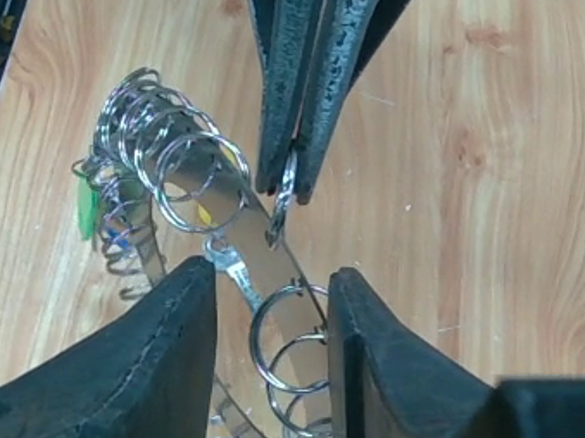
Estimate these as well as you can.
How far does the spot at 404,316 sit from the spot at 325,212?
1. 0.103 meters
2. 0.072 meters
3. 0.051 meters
2.
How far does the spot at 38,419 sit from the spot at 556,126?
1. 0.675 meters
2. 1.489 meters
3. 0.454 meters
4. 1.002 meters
3.
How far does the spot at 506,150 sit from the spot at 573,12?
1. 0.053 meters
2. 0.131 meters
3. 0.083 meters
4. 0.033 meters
2.
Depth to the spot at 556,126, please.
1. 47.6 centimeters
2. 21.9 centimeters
1.
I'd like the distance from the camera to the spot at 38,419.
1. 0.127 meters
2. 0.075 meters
2.
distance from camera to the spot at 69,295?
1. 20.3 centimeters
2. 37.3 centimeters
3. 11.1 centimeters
2.
